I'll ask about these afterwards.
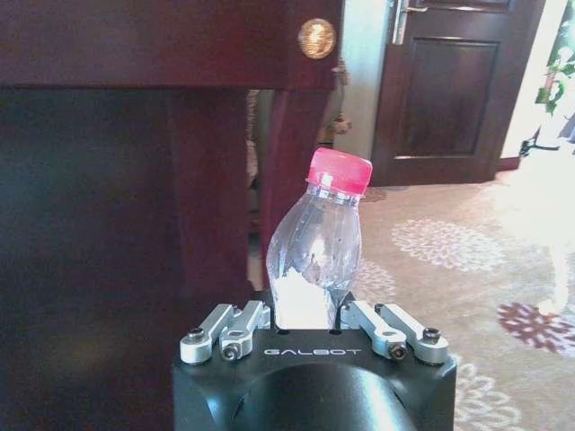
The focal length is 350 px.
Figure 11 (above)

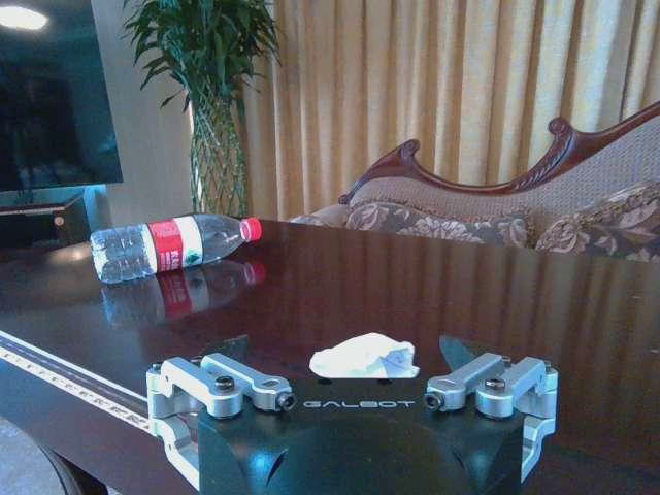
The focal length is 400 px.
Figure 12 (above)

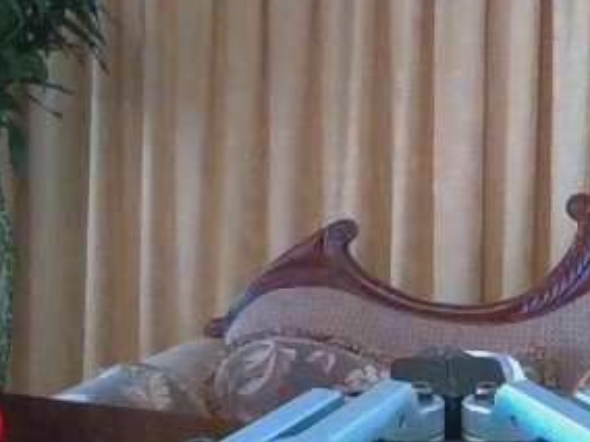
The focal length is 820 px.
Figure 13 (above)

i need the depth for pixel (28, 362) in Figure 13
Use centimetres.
293.5 centimeters
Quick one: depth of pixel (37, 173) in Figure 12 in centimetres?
206.0 centimeters
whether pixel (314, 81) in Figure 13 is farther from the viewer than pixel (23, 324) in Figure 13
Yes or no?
No
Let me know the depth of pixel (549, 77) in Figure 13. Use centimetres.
223.6 centimeters
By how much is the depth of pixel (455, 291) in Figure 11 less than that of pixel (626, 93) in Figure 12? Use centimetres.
62.0 centimeters
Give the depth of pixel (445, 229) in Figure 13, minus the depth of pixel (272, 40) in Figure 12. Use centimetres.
32.8 centimeters
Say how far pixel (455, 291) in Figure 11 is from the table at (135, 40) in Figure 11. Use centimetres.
115.8 centimeters
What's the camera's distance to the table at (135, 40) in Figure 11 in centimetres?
34.0 centimeters
